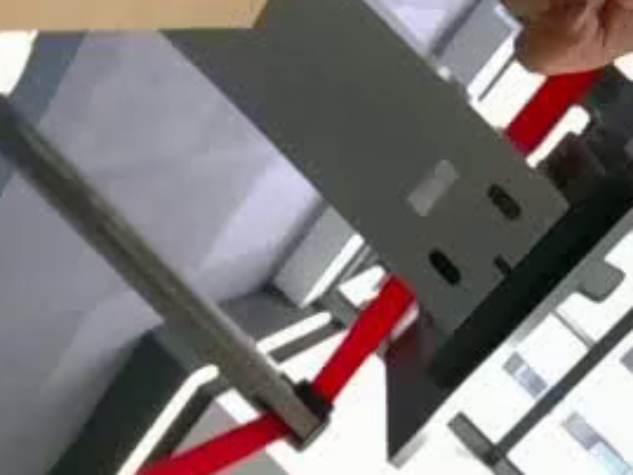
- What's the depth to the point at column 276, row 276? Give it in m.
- 4.266 m
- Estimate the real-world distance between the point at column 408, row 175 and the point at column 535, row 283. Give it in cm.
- 20.2 cm
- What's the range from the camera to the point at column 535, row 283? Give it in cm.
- 111.3 cm
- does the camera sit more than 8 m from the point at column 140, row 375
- no
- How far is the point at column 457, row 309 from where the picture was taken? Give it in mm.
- 1164 mm
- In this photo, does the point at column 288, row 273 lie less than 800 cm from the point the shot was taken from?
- yes
